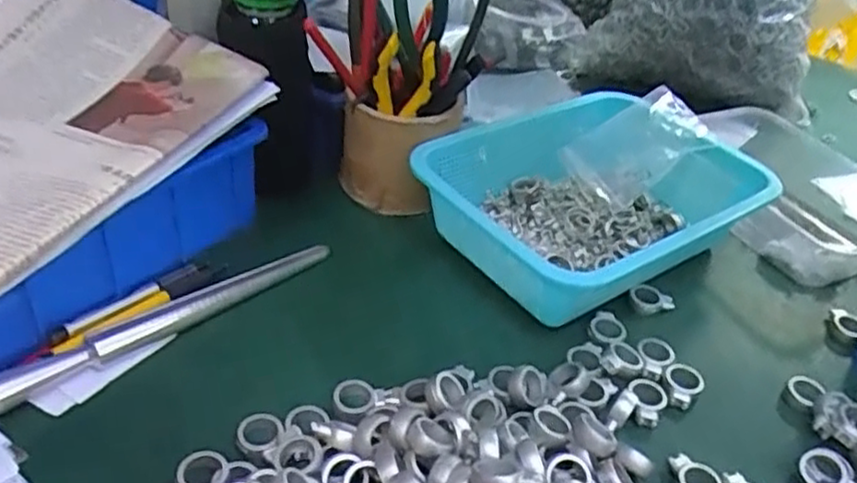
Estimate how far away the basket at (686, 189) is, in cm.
58.3
